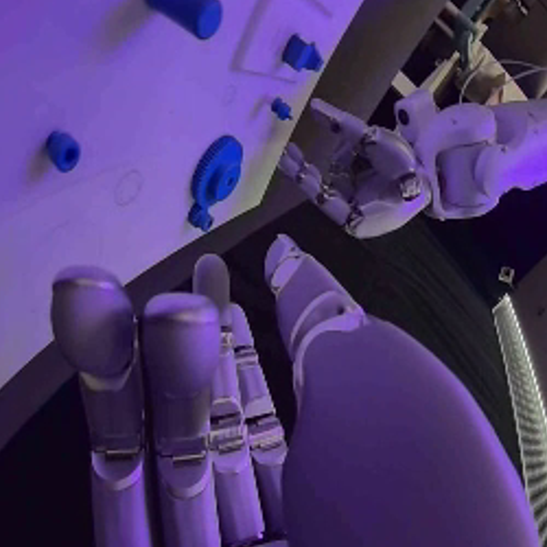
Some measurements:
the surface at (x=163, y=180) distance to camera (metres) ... 0.235
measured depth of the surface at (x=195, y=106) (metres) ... 0.216
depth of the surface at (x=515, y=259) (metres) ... 2.334
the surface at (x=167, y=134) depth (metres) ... 0.208
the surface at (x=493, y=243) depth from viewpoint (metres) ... 2.413
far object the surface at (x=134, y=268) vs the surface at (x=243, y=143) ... surface at (x=243, y=143)
